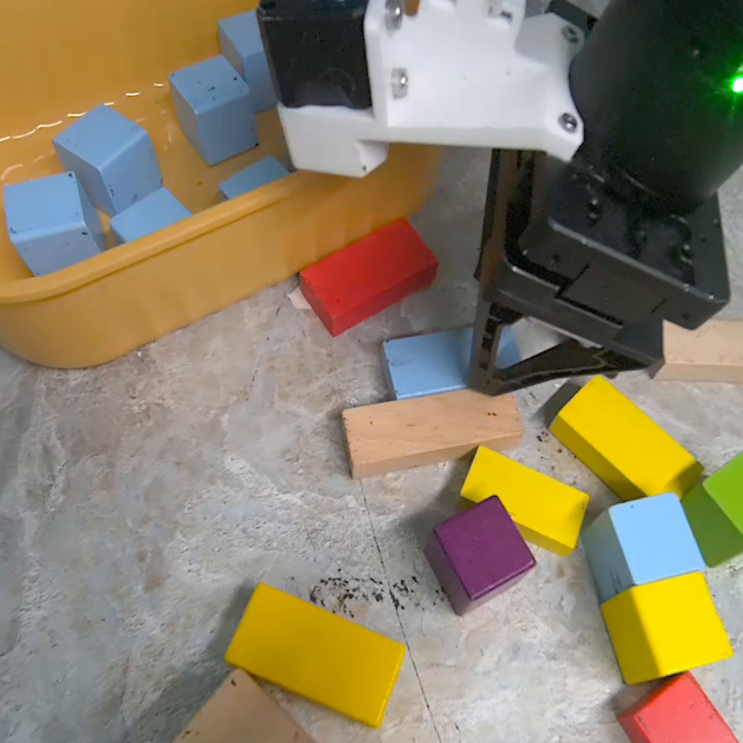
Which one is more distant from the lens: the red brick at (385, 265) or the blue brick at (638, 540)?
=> the red brick
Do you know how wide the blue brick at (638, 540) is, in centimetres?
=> 4.0 centimetres
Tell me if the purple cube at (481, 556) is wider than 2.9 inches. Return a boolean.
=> false
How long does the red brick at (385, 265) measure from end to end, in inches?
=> 2.5 inches
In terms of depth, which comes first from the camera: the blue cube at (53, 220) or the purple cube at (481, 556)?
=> the purple cube
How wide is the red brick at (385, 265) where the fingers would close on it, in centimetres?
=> 3.4 centimetres
